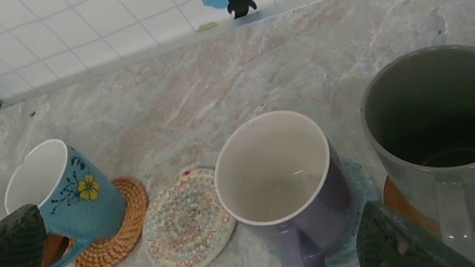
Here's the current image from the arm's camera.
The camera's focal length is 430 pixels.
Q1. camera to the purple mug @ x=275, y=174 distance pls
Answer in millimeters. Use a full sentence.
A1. Relative to the camera, the purple mug @ x=275, y=174 sits at a depth of 358 millimeters.

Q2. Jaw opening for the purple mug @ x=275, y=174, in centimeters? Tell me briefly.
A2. The purple mug @ x=275, y=174 measures 7 centimeters across.

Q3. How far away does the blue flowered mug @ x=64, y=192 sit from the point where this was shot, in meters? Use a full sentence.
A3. The blue flowered mug @ x=64, y=192 is at a depth of 0.38 meters.

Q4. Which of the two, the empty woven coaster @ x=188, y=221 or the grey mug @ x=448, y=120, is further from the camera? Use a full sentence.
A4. Of the pair the empty woven coaster @ x=188, y=221 and the grey mug @ x=448, y=120, the one farther out is the empty woven coaster.

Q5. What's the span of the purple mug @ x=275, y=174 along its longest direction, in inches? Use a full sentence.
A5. The estimate for the length of the purple mug @ x=275, y=174 is 4 inches.

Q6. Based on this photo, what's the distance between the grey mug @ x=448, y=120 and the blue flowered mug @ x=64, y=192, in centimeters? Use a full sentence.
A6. Between the grey mug @ x=448, y=120 and the blue flowered mug @ x=64, y=192, the distance is 31 centimeters.

